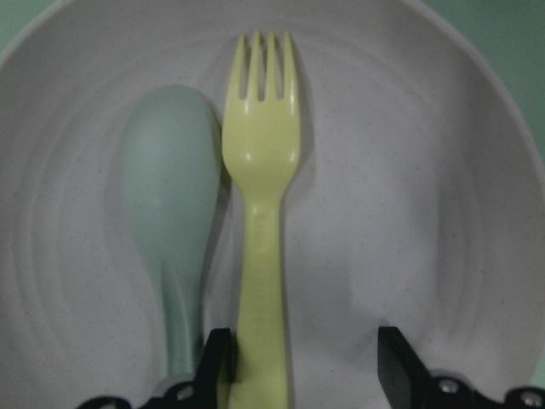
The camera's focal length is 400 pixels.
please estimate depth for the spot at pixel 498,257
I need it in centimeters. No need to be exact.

13 centimeters

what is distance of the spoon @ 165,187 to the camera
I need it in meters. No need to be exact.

0.14 meters

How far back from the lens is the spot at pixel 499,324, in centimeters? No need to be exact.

13 centimeters

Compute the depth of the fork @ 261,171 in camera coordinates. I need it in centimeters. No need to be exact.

14 centimeters

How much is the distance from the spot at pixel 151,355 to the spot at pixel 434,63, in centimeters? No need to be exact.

15 centimeters

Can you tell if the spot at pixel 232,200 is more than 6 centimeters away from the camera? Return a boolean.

true

